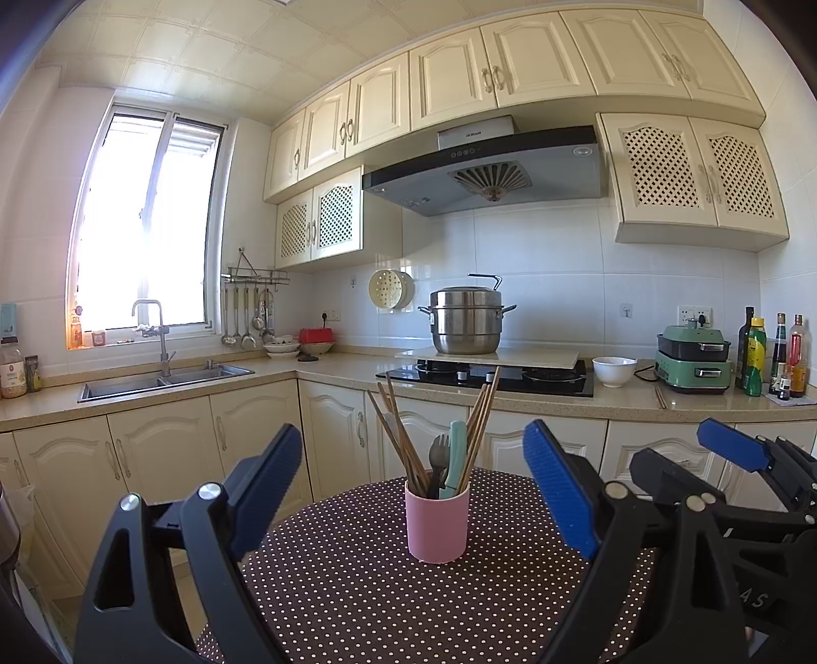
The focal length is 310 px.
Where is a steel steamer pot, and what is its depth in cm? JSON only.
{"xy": [465, 322], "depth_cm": 111.0}
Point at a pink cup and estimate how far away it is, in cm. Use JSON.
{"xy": [436, 526], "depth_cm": 32.8}
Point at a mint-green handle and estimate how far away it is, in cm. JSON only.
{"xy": [456, 455], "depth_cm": 38.4}
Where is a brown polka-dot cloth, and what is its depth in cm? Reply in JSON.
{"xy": [357, 588], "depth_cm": 28.6}
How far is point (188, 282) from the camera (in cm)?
142.7
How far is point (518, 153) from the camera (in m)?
0.813
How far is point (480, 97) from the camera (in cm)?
88.3
